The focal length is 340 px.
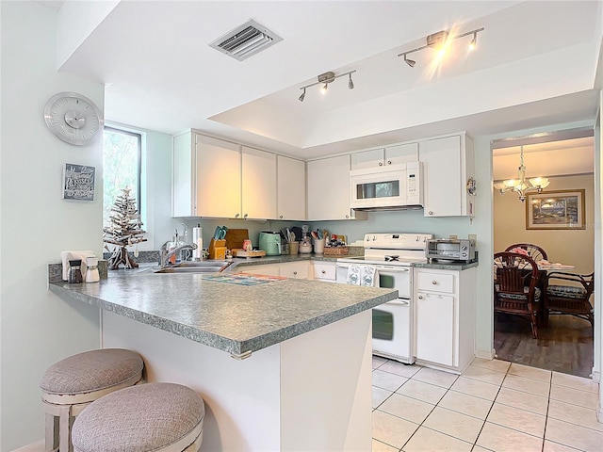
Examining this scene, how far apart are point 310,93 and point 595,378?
10.8ft

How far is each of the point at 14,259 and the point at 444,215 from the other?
3.16 m

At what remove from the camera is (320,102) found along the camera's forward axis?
3.25 metres

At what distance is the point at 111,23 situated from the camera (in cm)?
151

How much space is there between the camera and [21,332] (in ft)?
5.82

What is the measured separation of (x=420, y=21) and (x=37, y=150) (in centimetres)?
202

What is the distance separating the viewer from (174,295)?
1.45 metres

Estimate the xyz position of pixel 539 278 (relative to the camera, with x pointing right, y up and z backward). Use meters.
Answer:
(3.06, -0.67, -4.39)

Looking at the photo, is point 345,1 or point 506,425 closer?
point 345,1

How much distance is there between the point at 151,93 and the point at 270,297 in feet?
5.53

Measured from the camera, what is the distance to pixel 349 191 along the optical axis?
382 centimetres

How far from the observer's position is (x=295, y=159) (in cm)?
409

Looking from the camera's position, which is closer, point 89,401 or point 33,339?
point 89,401

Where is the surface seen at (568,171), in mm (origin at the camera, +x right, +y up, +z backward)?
(4227, 857, -5410)

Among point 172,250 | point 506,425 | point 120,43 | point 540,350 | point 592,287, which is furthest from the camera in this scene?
point 592,287

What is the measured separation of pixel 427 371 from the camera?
2.94m

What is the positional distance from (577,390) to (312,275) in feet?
7.77

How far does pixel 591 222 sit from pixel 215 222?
224 inches

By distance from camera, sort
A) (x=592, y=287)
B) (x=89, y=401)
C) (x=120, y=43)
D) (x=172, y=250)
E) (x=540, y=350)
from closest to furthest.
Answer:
(x=89, y=401) → (x=120, y=43) → (x=172, y=250) → (x=540, y=350) → (x=592, y=287)

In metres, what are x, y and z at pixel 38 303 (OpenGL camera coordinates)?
(-1.41, -0.41, -1.83)

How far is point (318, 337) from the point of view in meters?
1.22

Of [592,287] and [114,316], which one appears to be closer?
[114,316]

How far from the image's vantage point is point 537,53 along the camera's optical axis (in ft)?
7.69
